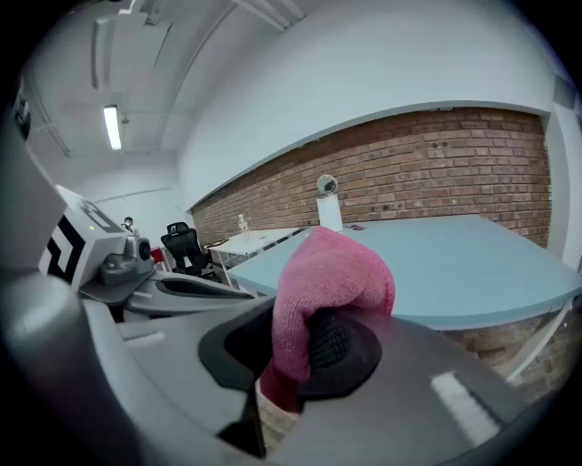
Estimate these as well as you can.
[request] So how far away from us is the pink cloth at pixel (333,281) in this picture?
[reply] 0.08 m
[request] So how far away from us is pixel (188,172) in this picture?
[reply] 2.38 m
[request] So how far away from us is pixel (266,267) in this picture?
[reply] 0.53 m
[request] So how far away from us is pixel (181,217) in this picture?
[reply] 3.10 m
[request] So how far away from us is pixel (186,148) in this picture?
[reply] 2.29 m
